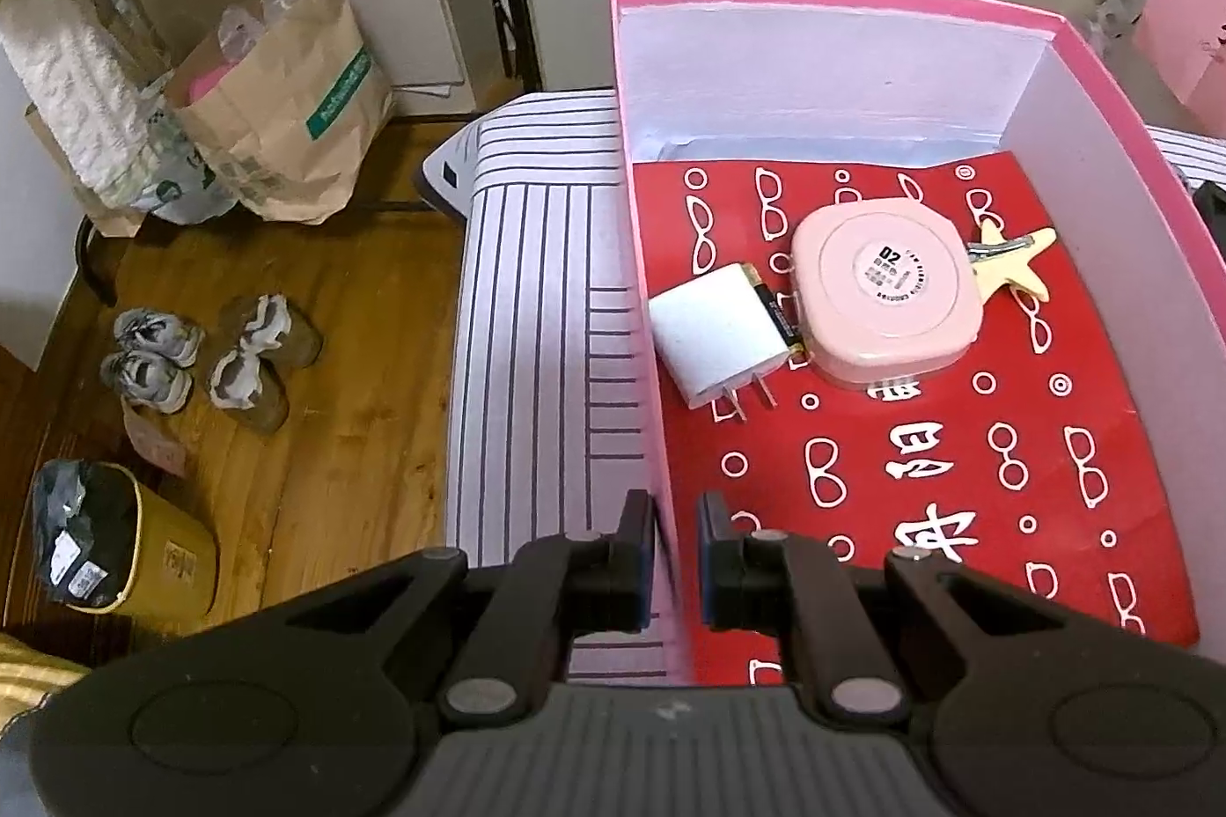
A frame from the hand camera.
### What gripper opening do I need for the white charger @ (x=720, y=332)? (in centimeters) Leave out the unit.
4.4

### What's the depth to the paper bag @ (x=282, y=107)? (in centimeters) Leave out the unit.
77.7

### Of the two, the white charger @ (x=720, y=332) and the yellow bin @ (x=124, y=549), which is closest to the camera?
white charger

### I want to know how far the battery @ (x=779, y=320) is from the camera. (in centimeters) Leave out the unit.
26.2

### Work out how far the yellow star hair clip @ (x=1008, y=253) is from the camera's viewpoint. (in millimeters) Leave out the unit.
264

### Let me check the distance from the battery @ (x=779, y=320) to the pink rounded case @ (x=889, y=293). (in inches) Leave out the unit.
1.8

